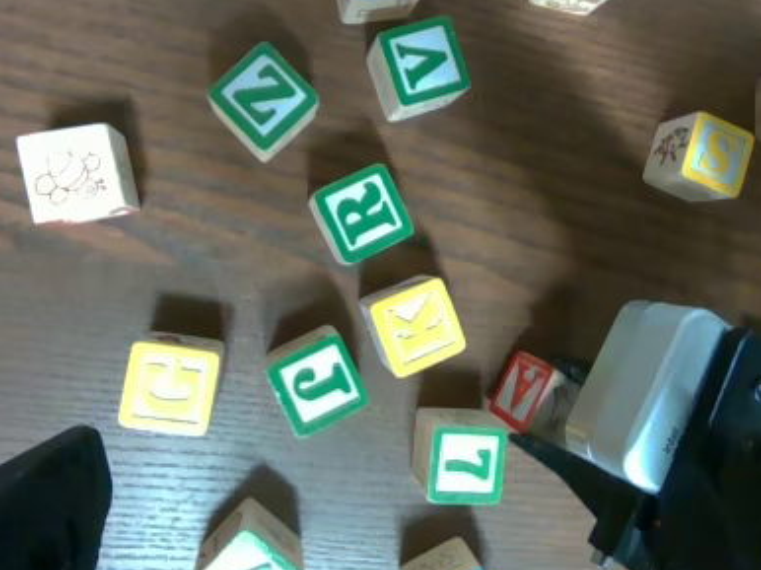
The green-lettered block at (314, 377) is not as close as the dog cube at (73, 158) to which side edge of the photo, left or right?
1) right 2) left
2

Looking through the wrist camera, on which side of the gripper would you not find the dog cube at (73, 158): left or right?
1) left 2) right
2

Moving the green-framed cube at (265, 101) away from the photo's centre by pulling: which side is the puller on, right or left?
1) right 2) left
2

